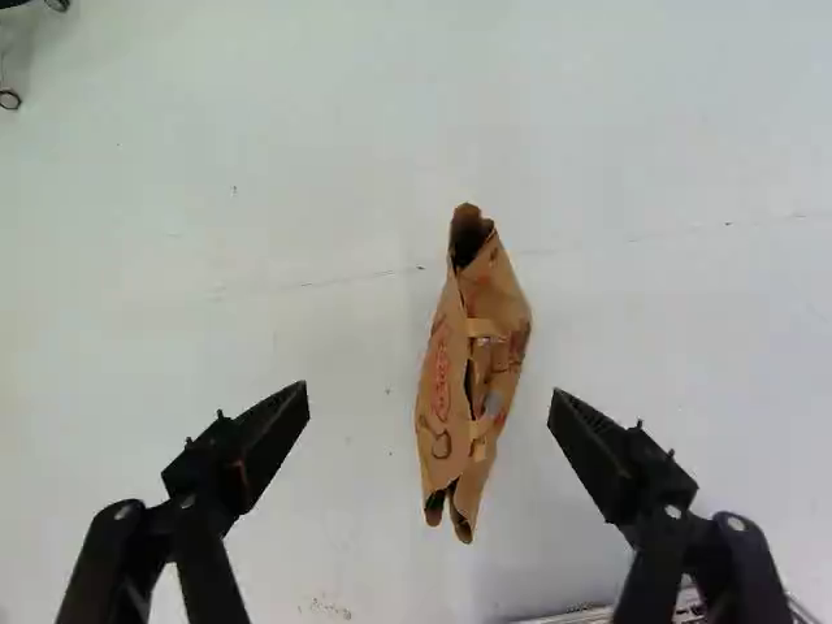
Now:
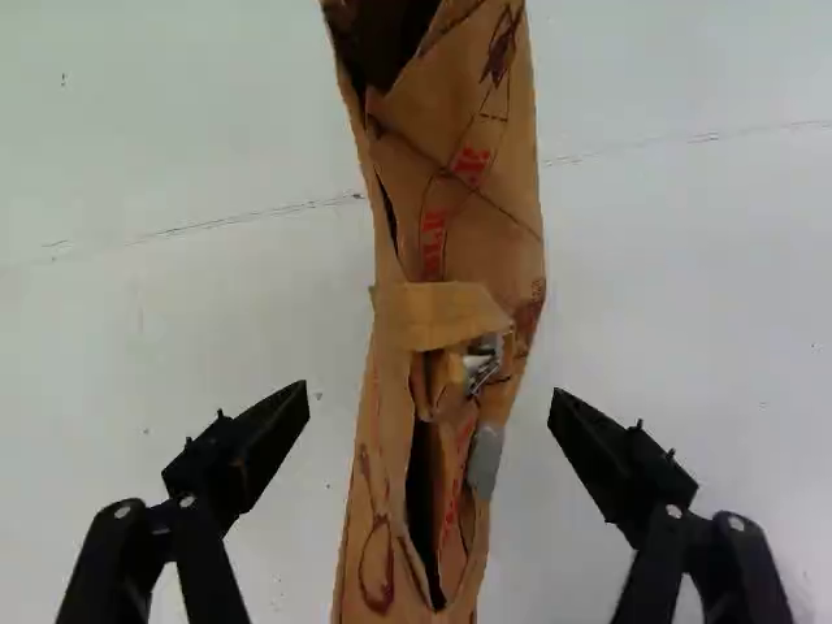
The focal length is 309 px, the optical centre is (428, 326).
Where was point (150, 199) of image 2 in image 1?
[290, 265]
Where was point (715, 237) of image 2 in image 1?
[642, 297]
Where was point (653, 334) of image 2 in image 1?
[605, 357]
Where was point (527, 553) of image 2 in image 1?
[526, 508]
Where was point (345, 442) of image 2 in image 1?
[404, 424]
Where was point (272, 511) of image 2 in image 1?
[350, 473]
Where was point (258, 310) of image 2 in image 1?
[353, 335]
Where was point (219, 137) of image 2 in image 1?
[337, 231]
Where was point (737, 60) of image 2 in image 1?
[653, 192]
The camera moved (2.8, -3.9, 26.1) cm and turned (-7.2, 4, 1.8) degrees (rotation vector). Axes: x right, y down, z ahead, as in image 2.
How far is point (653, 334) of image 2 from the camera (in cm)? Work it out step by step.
Match in image 1: (605, 357)
Lens distortion: small
Corrected for the turn = (605, 357) rotated by (7.2, -4, -1.8) degrees = (577, 313)
Disparity in x = 577 - 653 = -76 px
Pixels from centre = 577 - 428 = 149 px
Depth = (focal length × move right - pixels from centre × move ahead) / disparity = (309 × 2.8 - 149 × 26.1) / (-76) = (865.2 - 3888.9) / (-76) = -3023.7 / (-76) = 39.8 cm
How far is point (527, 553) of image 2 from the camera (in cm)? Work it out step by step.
Match in image 1: (526, 508)
Lens distortion: small
Corrected for the turn = (526, 508) rotated by (7.2, -4, -1.8) degrees = (502, 454)
Disparity in y = 454 - 553 = -99 px
Pixels from centre = 454 - 326 = 128 px
Depth = (focal length × move down - pixels from centre × move ahead) / disparity = (309 × (-3.9) - 128 × 26.1) / (-99) = (-1205.1 - 3340.8) / (-99) = -4545.9 / (-99) = 45.9 cm
